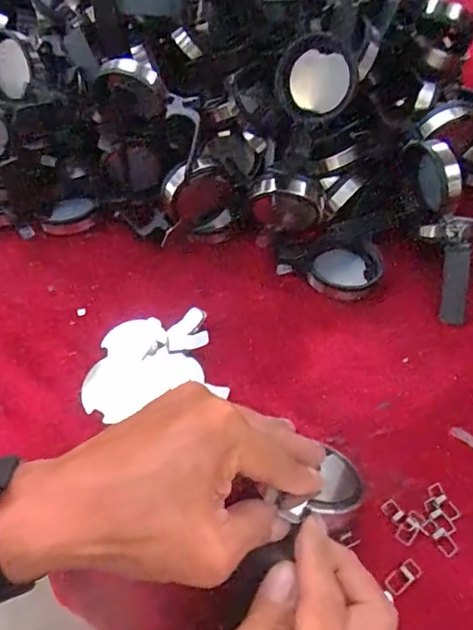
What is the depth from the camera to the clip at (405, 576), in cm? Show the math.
Edges: (387, 591), (417, 564)
Real size across the view ~ 2.4 cm
Apparent size = sqrt((417 - 387)**2 + (591 - 564)**2) = 40 px
Focal length ~ 510 px
Depth = focal length * real size / apparent size = 510 * 2.4 / 40 = 30.6 cm
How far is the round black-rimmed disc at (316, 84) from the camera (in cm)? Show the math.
Edges: (316, 32), (316, 124)
Real size across the view ~ 8.1 cm
Apparent size = 124 - 32 = 92 px
Depth = focal length * real size / apparent size = 510 * 8.1 / 92 = 44.9 cm
